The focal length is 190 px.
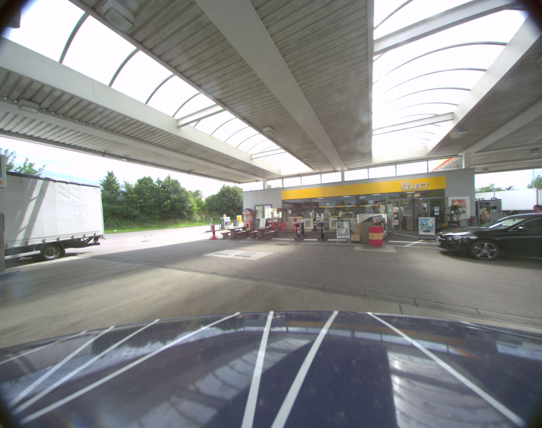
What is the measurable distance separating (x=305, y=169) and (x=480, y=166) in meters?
13.5

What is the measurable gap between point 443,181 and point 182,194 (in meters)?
32.5

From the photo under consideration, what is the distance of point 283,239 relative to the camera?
13.4 m

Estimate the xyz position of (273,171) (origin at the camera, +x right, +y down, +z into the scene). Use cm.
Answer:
(12, -361, 1549)

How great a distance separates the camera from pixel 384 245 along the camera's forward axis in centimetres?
964

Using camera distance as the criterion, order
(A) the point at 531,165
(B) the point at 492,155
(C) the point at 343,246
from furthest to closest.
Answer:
(A) the point at 531,165 → (B) the point at 492,155 → (C) the point at 343,246

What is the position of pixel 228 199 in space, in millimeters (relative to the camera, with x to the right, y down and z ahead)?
(-9293, -3538, 40334)

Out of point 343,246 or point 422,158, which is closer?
point 343,246

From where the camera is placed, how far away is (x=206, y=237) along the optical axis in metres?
16.6

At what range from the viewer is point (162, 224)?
3012 centimetres

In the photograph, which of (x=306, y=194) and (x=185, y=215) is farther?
(x=185, y=215)

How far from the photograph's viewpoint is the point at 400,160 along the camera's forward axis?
41.5 ft

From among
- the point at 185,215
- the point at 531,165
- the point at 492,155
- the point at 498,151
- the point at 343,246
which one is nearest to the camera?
the point at 343,246

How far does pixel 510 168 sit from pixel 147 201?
138ft

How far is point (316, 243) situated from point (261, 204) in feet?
28.7

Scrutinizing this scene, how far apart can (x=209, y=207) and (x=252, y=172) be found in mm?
28586

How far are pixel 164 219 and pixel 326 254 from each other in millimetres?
30261

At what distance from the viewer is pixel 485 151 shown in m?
11.2

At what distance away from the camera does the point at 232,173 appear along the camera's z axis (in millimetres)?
14179

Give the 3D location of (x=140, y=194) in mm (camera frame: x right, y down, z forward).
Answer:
(-20166, -3312, 29241)

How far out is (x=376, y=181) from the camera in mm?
13841

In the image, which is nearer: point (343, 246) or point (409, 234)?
point (343, 246)

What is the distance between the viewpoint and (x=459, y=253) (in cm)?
624
